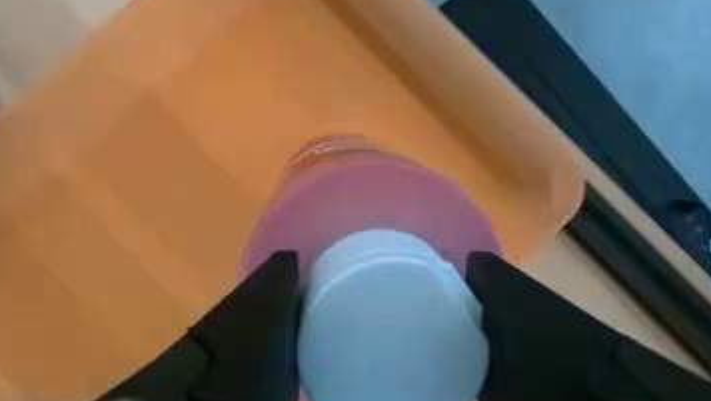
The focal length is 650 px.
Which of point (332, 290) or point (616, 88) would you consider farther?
point (616, 88)

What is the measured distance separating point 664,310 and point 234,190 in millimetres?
216

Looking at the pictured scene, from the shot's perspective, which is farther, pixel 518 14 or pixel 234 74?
pixel 518 14

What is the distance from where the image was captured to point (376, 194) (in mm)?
113

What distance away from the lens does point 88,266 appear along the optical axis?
12.07 inches

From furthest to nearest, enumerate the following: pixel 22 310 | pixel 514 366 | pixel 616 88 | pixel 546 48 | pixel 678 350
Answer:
pixel 616 88
pixel 546 48
pixel 678 350
pixel 22 310
pixel 514 366

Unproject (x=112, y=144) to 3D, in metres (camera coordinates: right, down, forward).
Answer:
(-0.120, -0.028, 0.314)

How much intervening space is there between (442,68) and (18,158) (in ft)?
0.683

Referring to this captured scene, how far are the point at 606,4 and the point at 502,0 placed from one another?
666 millimetres

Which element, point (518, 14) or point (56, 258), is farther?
point (518, 14)

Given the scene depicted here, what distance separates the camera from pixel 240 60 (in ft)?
1.063

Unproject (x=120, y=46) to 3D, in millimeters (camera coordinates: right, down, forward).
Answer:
(-104, -68, 279)

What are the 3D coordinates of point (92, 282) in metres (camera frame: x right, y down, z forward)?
(-0.126, 0.039, 0.306)

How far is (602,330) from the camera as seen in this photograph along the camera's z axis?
0.078 meters

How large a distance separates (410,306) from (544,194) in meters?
0.216

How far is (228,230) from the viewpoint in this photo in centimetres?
31.5

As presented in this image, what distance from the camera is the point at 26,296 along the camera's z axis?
30.2 cm

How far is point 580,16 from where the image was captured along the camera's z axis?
1.275 meters

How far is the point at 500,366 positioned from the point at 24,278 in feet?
0.913

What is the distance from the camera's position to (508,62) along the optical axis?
2.362 ft

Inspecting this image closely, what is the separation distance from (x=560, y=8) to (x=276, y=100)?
1096 mm

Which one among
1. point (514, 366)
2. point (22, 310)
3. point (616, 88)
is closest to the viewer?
point (514, 366)

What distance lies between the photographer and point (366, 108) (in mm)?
327
